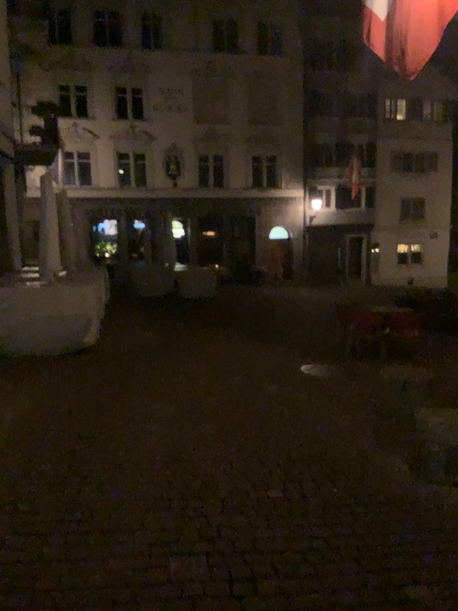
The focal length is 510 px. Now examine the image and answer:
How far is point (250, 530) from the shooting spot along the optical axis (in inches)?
107

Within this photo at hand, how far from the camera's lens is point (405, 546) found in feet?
8.54

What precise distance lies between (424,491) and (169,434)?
1.90 meters

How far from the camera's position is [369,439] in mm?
4102

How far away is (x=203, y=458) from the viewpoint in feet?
11.9

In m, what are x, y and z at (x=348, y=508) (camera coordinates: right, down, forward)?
(0.70, 1.22, 2.98)

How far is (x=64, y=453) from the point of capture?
360 cm

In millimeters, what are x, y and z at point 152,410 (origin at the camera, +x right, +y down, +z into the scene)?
(-678, 1005, 4609)

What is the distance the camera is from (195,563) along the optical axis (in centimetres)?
241

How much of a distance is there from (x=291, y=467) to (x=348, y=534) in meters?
0.85

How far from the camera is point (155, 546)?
253cm

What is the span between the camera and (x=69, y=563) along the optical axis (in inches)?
94.3

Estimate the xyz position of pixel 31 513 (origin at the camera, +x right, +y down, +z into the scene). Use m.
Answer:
(-1.08, 1.18, 2.81)

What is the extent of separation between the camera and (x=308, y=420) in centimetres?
453
